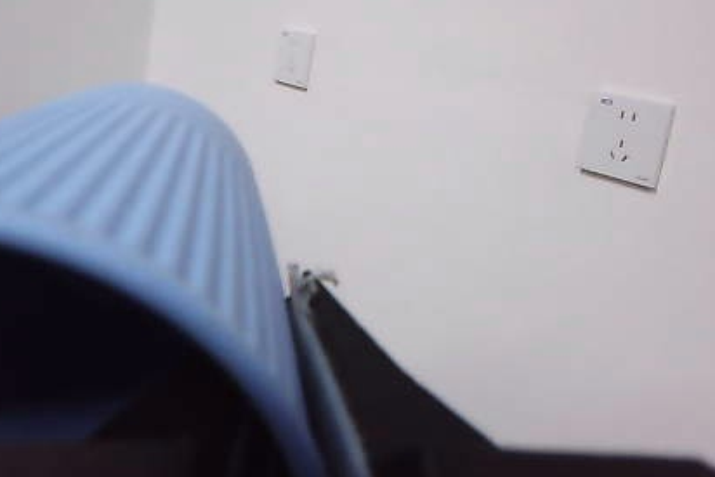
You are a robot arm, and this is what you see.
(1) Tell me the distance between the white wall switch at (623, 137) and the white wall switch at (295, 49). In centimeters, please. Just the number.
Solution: 47.0
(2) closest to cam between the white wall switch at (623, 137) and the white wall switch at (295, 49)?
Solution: white wall switch at (623, 137)
